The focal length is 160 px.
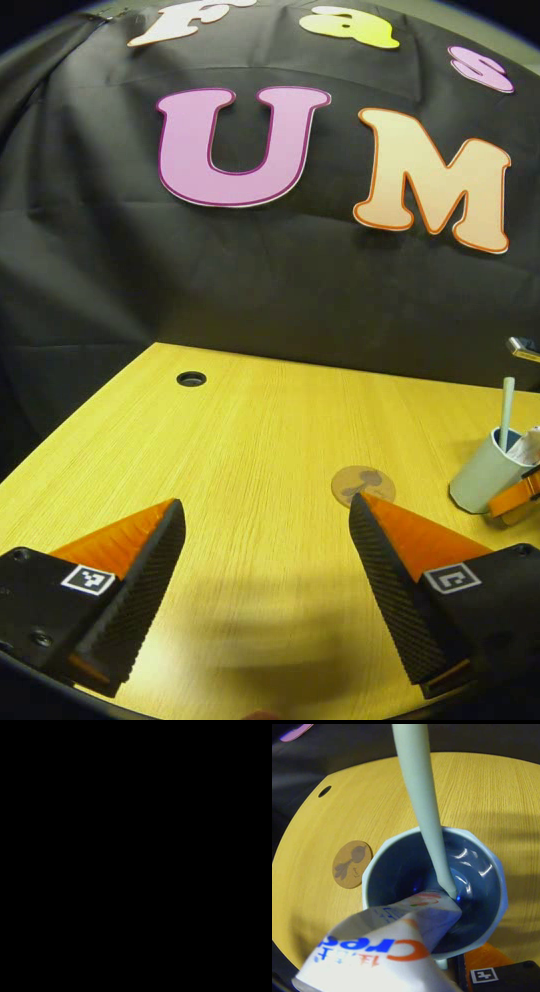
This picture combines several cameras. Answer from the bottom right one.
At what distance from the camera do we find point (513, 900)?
137mm

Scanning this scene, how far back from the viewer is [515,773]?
0.201 metres

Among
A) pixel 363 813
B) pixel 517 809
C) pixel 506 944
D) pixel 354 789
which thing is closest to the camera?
pixel 506 944

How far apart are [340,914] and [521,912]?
25.7 cm

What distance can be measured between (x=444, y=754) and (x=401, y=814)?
234 millimetres

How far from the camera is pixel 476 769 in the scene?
0.233 m

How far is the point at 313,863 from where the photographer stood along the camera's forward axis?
0.275 meters

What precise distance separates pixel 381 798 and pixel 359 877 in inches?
6.71

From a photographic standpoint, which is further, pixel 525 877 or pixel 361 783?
pixel 361 783

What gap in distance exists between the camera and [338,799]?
1.105 feet

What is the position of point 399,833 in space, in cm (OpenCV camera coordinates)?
(-1.1, -4.2, 22.6)

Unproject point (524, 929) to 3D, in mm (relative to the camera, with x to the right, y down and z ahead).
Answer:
(133, 97, 117)

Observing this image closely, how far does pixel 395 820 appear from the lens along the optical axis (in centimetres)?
23.8

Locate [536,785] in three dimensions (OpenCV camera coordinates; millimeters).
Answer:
(237, -171, 176)

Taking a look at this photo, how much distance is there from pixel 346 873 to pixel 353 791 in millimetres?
235

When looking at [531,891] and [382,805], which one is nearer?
[531,891]

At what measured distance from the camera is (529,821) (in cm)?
16.1

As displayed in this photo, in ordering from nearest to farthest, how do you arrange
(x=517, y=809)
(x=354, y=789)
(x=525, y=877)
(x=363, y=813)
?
(x=525, y=877)
(x=517, y=809)
(x=363, y=813)
(x=354, y=789)

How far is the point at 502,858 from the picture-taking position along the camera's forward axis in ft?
0.525

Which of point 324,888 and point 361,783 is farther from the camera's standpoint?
point 361,783

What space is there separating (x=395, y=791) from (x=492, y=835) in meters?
0.200

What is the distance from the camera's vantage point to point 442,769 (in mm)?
258

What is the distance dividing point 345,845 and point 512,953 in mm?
310
